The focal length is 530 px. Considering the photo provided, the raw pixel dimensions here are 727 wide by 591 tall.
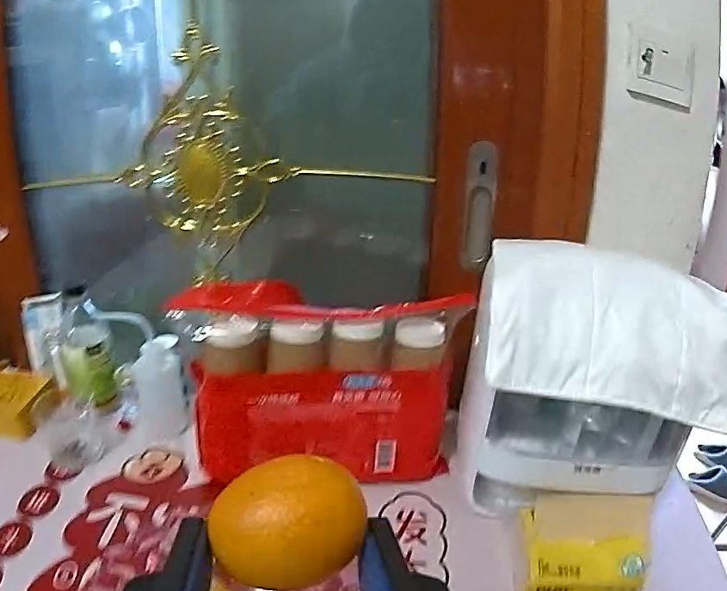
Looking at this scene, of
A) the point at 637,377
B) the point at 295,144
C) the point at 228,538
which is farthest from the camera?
the point at 295,144

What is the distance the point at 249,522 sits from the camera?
9.7cm

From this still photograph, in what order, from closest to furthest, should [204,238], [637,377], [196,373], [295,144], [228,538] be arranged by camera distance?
1. [228,538]
2. [637,377]
3. [196,373]
4. [295,144]
5. [204,238]

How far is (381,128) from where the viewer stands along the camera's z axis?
0.62m

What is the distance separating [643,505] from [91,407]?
0.69 metres

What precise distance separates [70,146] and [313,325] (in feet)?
1.50

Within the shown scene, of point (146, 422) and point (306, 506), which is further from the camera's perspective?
point (146, 422)

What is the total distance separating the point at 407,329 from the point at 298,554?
0.47 metres

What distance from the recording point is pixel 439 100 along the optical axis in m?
0.59

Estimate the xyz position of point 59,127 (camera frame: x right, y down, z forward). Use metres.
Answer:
(-0.420, -0.264, 0.643)

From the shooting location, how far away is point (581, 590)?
0.42 meters

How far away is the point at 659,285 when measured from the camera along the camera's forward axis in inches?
18.20

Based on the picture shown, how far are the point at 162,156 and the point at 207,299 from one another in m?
0.25

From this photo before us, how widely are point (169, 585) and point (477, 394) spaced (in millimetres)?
487

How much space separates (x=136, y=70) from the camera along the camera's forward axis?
23.99 inches

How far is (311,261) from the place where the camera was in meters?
0.69

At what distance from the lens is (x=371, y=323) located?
55.4cm

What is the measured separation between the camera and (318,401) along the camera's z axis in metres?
0.54

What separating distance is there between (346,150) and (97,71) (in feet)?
1.17

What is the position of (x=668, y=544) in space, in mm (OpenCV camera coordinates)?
(387, 275, 513)

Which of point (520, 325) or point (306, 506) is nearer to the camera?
point (306, 506)

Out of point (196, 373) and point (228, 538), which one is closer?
point (228, 538)

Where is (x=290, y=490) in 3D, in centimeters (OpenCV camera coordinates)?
(-1.5, 4.0, 10.1)
